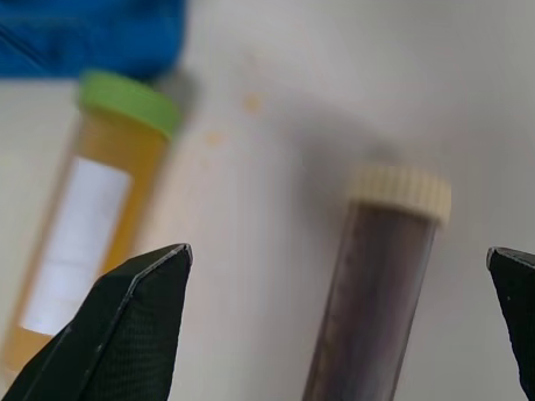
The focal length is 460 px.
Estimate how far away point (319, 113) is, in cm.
17.5
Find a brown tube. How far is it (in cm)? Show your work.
Pixel: (366, 328)
Endpoints: (321, 325), (406, 344)
Apparent span = √((406 − 321)² + (344 − 325)²) = 87 px
Real span ≈ 2.7 cm
Depth = focal length × real span / apparent span = 460 × 2.7 / 87 = 14.3 cm
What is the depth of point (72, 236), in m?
0.148
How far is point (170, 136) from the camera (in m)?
0.161
